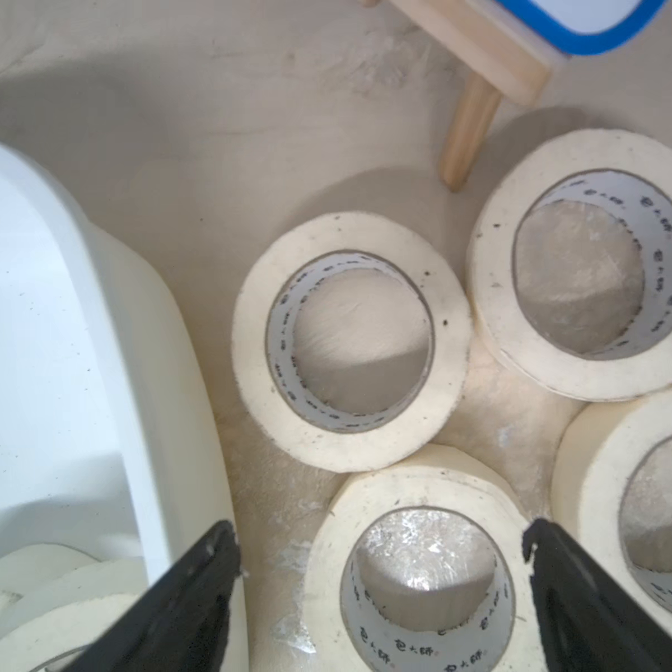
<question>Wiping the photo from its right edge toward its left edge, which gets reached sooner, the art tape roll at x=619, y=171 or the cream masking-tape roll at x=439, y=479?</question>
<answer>The art tape roll</answer>
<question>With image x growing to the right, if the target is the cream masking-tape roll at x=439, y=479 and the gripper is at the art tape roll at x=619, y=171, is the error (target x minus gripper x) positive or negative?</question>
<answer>Negative</answer>
